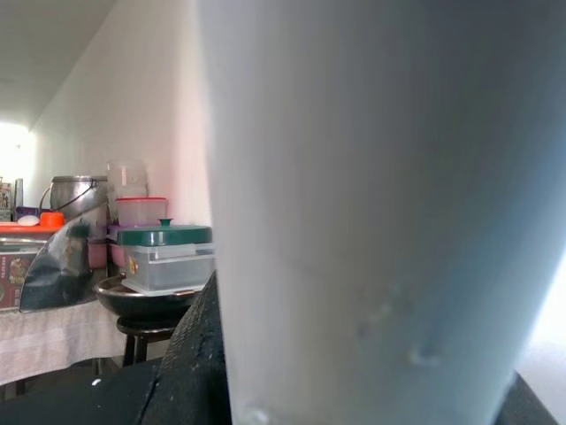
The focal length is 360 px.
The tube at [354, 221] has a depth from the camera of 6.0 cm.
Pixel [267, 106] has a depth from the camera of 6.3 cm.
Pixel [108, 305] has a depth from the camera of 106.2 cm.
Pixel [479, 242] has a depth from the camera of 6.5 cm.
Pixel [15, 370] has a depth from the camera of 108.8 cm.
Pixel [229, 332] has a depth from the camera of 6.5 cm.
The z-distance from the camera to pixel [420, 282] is 6.1 cm.
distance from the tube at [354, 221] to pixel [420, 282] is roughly 1.5 cm
